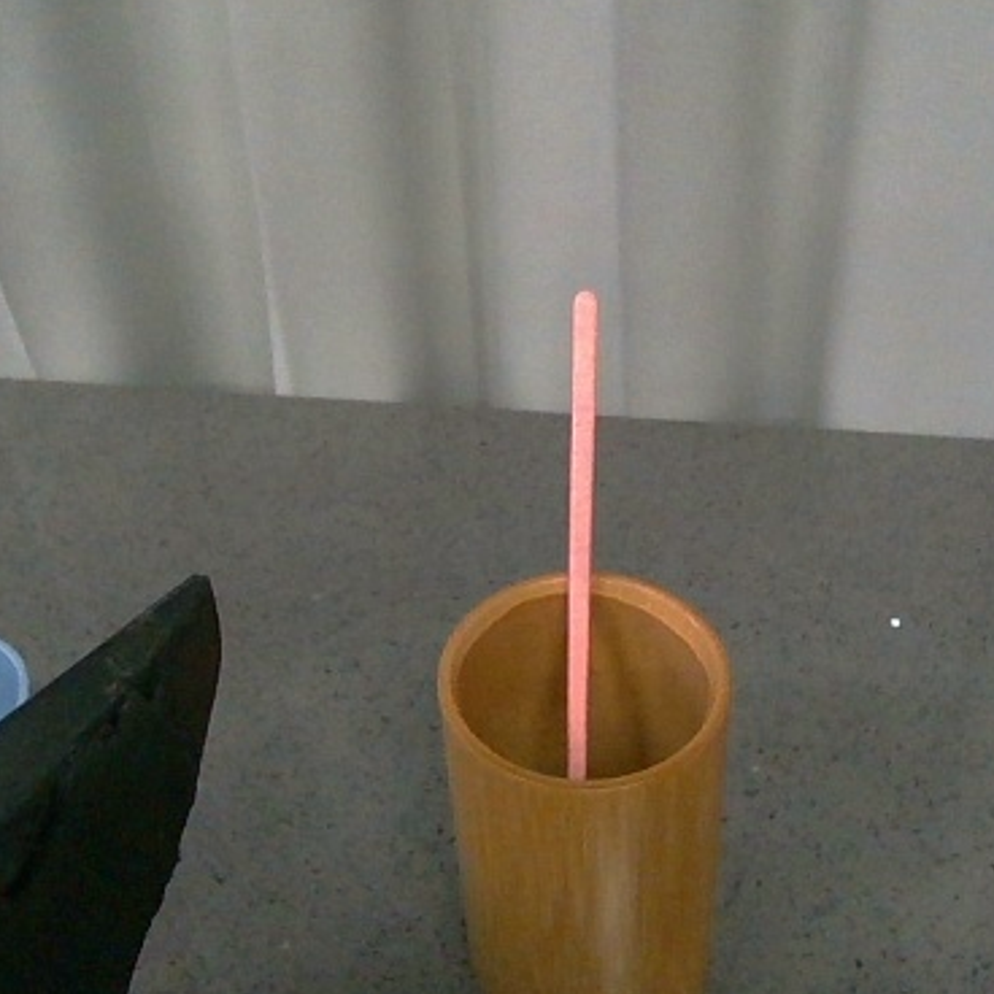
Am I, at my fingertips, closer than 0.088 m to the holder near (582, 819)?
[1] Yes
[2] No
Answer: 2
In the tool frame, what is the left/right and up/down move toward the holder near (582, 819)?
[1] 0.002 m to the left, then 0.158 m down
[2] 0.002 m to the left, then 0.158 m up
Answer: 1
